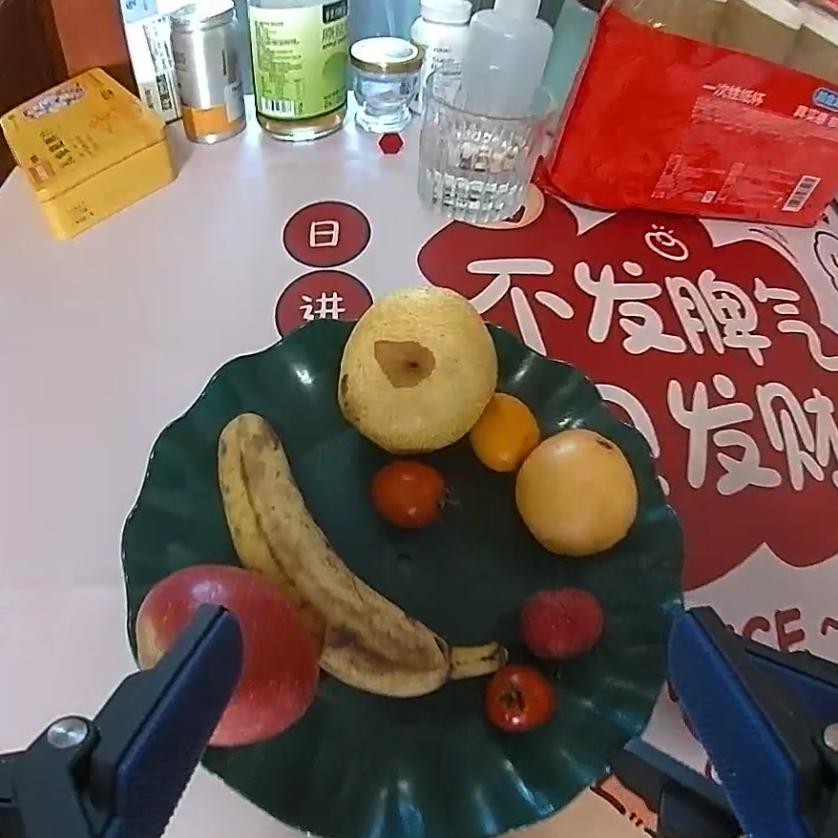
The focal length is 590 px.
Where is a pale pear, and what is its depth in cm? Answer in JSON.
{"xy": [417, 368], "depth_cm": 23.6}
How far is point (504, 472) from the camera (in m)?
0.276
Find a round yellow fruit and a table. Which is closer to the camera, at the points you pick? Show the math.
Round yellow fruit: at (577, 492), depth ≈ 22.9 cm
Table: at (5, 402), depth ≈ 26.7 cm
Compare the depths: 22.9 < 26.7
Answer: round yellow fruit
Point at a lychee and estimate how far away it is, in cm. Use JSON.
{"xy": [560, 621], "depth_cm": 22.0}
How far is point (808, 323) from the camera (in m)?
0.377
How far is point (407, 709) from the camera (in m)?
0.222
